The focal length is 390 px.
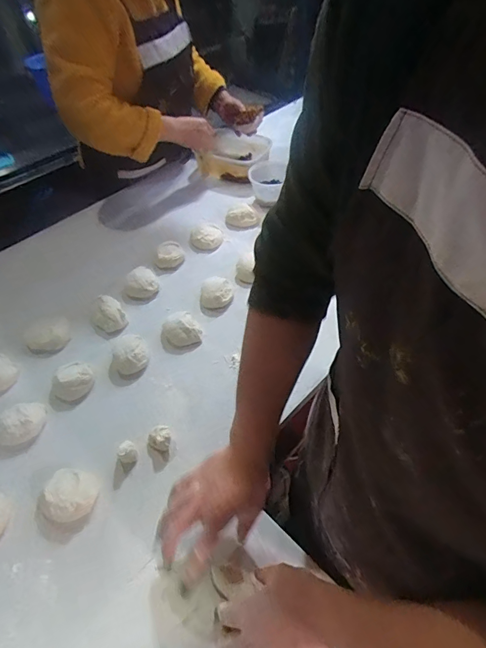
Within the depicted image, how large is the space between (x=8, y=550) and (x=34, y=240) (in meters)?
0.658

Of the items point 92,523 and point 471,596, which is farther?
point 92,523

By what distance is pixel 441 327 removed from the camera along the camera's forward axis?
7.43 inches

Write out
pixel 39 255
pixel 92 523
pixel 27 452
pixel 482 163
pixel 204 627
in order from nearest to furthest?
pixel 482 163 < pixel 204 627 < pixel 92 523 < pixel 27 452 < pixel 39 255

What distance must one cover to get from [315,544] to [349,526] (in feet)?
0.750

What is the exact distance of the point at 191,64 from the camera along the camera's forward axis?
1.069 meters

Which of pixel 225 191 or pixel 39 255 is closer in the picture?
pixel 39 255

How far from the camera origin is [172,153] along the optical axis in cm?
111.2

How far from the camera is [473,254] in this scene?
0.165 metres

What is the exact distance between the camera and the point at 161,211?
41.69 inches

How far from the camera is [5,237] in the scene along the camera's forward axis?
1.312m

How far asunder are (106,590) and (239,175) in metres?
0.999

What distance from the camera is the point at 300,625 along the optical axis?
15.18 inches

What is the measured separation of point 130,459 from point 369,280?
0.496 meters

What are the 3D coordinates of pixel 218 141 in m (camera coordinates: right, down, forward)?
(-0.070, -0.524, 1.118)

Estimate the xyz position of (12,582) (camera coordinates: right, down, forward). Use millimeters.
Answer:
(-304, 341, 514)

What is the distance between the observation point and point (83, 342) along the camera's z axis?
2.455ft

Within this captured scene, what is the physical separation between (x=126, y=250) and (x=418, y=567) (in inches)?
34.51

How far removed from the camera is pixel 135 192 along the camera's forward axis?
1077mm

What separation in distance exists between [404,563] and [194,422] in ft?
1.284

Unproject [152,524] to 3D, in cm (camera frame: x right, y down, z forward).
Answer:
(-12.9, 28.3, 55.2)

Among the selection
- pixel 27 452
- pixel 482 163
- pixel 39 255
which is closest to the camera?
pixel 482 163

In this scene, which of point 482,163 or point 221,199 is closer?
point 482,163
